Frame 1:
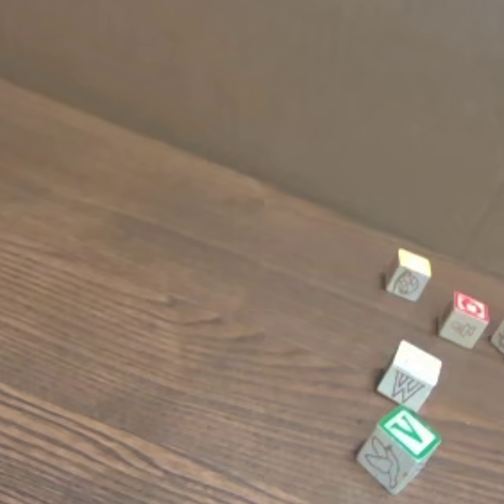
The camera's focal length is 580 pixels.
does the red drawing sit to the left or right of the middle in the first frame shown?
Right.
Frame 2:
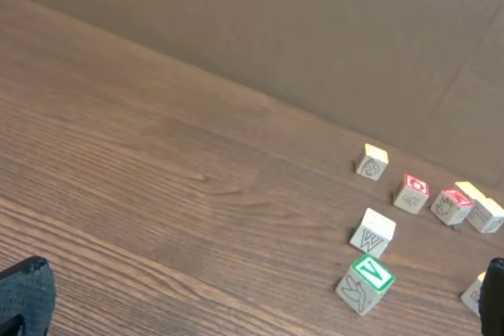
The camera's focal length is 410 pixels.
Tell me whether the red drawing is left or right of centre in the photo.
Right.
